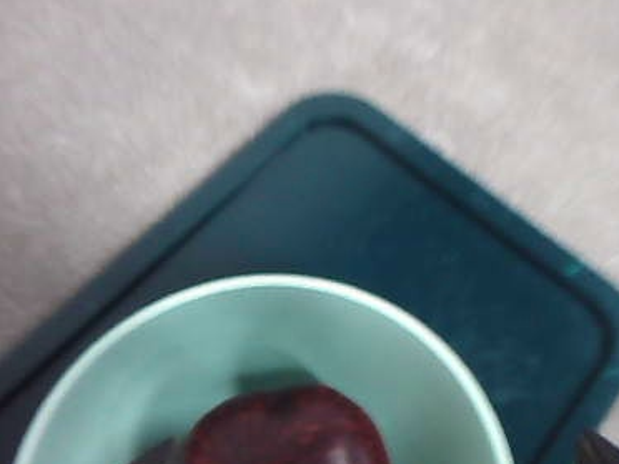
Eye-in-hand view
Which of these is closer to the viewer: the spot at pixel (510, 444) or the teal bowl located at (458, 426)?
The teal bowl located at (458, 426)
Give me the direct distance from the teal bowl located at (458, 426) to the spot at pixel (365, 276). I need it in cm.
Roughly 8.3 centimetres
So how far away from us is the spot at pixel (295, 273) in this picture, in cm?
Roughly 27.3 centimetres
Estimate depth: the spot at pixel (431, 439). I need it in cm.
Roughly 21.3 centimetres
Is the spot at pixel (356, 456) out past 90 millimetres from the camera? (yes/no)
Yes
